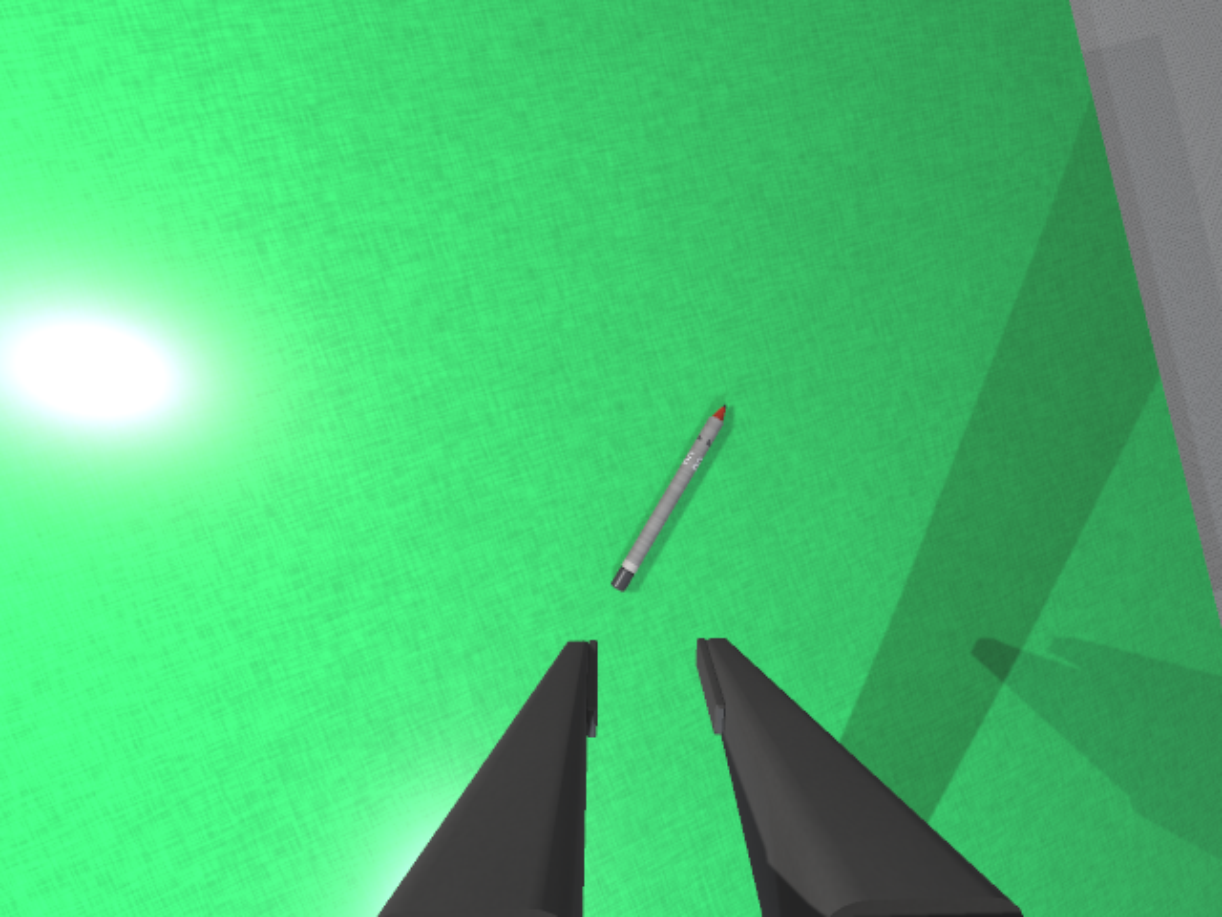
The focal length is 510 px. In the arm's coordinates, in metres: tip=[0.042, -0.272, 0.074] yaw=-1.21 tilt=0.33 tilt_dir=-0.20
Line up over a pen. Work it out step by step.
Pen: pixel (669, 501)
Where the gripper would land: (568, 535)
Offset right in the picture ≈ 0.058 m
Offset up in the picture ≈ 0.020 m
Picture right, in the arm's axes = (cos(yaw), sin(yaw)) = (cos(-1.21), sin(-1.21)) = (0.353, -0.936)
Picture up, in the arm's axes = (-sin(yaw), cos(yaw)) = (0.936, 0.353)
Move = offset right · picture right + offset up · picture up = 0.058 · (0.353, -0.936) + 0.020 · (0.936, 0.353) = (0.039, -0.047) m
New position = tip + move = (0.042, -0.272) + (0.039, -0.047) = (0.081, -0.319) m
Distance to move = √(0.039² + (-0.047)²) = 0.061 m
Lined up before the move (within 0.02 m)? 0.061 ≥ 0.02, so no
